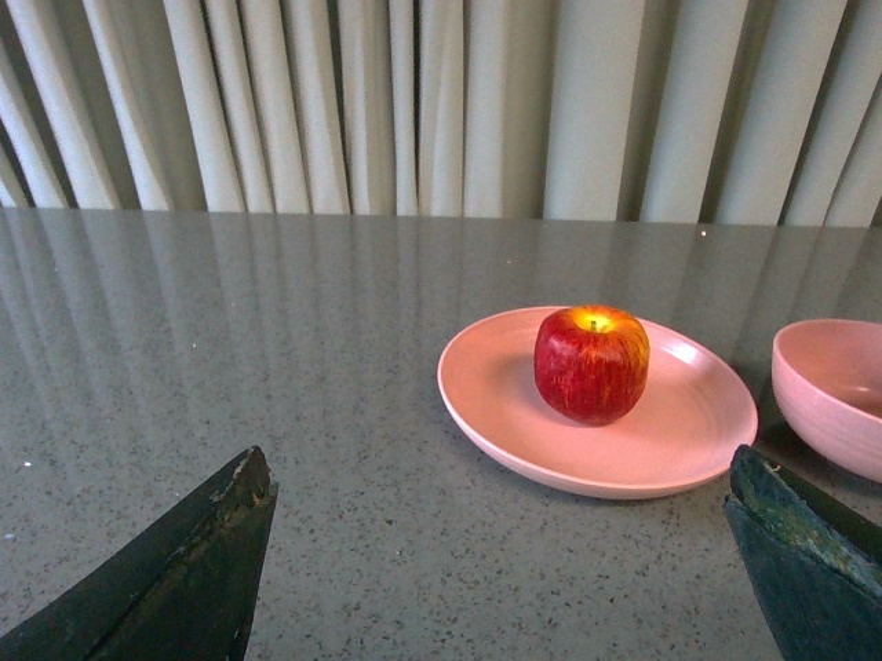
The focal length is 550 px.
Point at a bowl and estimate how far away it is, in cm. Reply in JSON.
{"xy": [824, 358], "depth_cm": 36.7}
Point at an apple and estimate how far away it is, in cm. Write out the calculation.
Position in the image: (593, 347)
Edges: (584, 423), (596, 305)
Apparent size = √((596 - 584)² + (423 - 305)²) = 119 px
Real size ≈ 7.3 cm
Depth = focal length × real size / apparent size = 550 × 7.3 / 119 = 33.7 cm
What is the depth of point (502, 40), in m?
0.618
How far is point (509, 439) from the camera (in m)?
0.330
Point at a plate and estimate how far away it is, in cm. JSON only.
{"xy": [678, 439], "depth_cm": 33.2}
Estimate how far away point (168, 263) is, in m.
0.584
